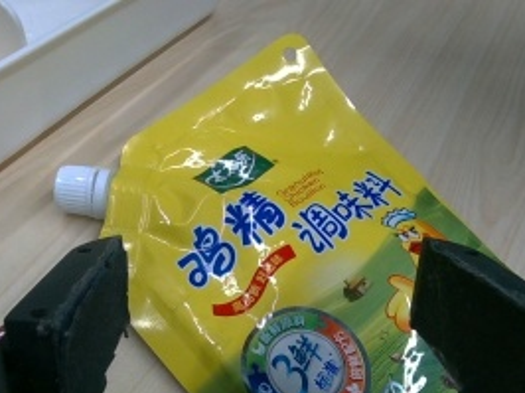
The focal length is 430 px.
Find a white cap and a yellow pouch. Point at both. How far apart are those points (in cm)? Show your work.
White cap: at (83, 182), depth ≈ 17.0 cm
Yellow pouch: at (275, 212), depth ≈ 17.3 cm
Difference in the image plane ≈ 7.7 cm
Depth difference = 17.3 − 17.0 = 0.3 cm
Distance = √(difference in the image plane² + depth difference²) = √(7.7² + 0.3²) = 7.7 cm
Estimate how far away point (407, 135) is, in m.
0.244
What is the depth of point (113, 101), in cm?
22.3
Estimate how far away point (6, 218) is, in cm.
17.7
